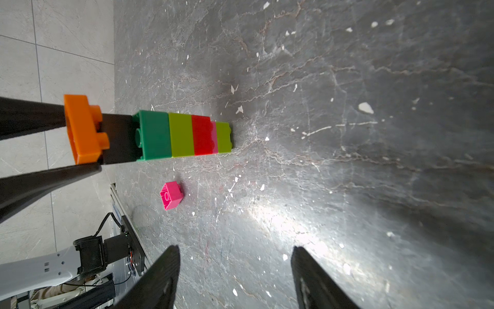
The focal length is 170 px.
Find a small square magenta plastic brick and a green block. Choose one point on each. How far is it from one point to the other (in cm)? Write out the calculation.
Small square magenta plastic brick: pixel (170, 193), depth ≈ 27.3 cm
Green block: pixel (181, 120), depth ≈ 14.1 cm
Offset in the image plane ≈ 10.2 cm
Depth offset = 27.3 − 14.1 = 13.2 cm
Distance = √(offset in the image plane² + depth offset²) = √(10.2² + 13.2²) = 16.7 cm
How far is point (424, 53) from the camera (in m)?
0.093
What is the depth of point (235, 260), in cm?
20.8
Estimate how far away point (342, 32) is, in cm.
11.8
